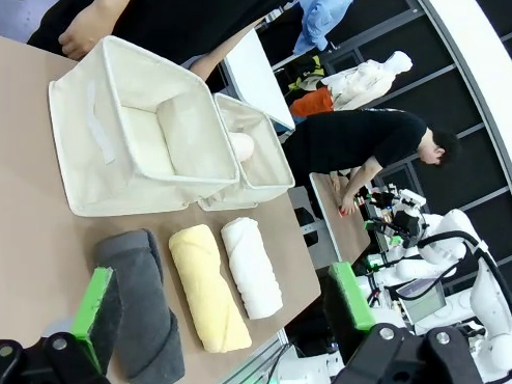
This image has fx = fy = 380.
With the gripper camera view in mind, would the white towel at pixel column 252, row 269 be wider than 0.06 m? Yes or no? Answer: Yes.
Compared to the white towel at pixel column 252, row 269, does the dark grey towel at pixel column 148, row 349 lie to the left or the right in this wrist-camera image? Answer: Left.
Assuming the white towel at pixel column 252, row 269 stays put, should the dark grey towel at pixel column 148, row 349 be carried down or up in the picture to reach it? Answer: Up.
Does the yellow towel at pixel column 222, row 330 measure less than 0.1 m in width? Yes or no? Answer: Yes.
Relative to the photo, should the yellow towel at pixel column 222, row 330 be pushed down or up so it arrives at the white towel at pixel column 252, row 269? Answer: Up.
